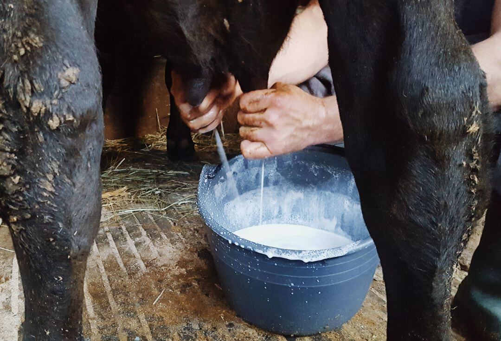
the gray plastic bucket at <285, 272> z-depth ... 111.4 cm
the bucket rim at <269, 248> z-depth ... 108.6 cm
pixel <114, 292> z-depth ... 127.4 cm
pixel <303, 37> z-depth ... 157.4 cm
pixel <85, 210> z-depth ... 85.3 cm
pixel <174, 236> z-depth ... 146.6 cm
